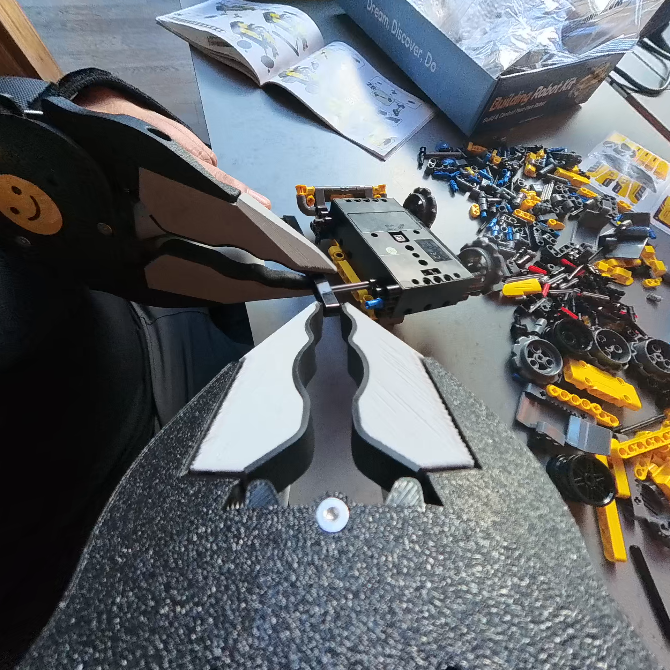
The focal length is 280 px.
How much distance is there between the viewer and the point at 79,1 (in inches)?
64.50

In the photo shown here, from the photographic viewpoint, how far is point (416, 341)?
0.230 m

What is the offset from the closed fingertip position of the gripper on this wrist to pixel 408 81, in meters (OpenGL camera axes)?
(0.098, 0.323, -0.220)

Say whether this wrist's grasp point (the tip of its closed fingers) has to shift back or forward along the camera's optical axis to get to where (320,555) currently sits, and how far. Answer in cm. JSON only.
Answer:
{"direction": "back", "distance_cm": 10.6}

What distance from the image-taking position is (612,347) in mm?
230

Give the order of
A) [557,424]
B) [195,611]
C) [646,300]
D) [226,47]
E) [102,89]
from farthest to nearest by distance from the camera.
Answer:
[226,47], [646,300], [557,424], [102,89], [195,611]

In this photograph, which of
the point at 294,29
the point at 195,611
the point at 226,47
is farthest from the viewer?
the point at 294,29

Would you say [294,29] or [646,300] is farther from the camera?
[294,29]

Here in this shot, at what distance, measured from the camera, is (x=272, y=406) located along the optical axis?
3.09 inches

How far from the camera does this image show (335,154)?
307 mm

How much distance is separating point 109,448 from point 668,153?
28.56 inches

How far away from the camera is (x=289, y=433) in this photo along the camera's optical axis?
71 millimetres

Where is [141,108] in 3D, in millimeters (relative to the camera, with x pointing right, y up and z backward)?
(-106, 124, -154)

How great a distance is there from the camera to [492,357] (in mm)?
231

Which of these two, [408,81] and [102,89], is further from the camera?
[408,81]

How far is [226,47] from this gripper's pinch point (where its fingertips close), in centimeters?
38.9

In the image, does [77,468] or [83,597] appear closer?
[83,597]

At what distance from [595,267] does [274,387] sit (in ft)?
1.122

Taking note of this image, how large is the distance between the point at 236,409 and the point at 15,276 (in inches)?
9.00

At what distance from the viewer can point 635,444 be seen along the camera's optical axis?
0.198 meters

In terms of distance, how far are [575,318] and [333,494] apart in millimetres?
252

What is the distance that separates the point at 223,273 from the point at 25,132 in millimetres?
86

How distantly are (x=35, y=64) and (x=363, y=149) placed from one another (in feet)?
2.862

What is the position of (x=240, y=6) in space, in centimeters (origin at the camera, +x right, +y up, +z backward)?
(-12.9, 44.8, -38.3)

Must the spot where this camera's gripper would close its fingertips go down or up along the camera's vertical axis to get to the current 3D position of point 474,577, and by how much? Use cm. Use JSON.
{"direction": "down", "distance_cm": 5.2}

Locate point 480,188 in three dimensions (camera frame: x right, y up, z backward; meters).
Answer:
(0.155, 0.156, -0.301)

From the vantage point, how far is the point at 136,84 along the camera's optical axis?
4.548 ft
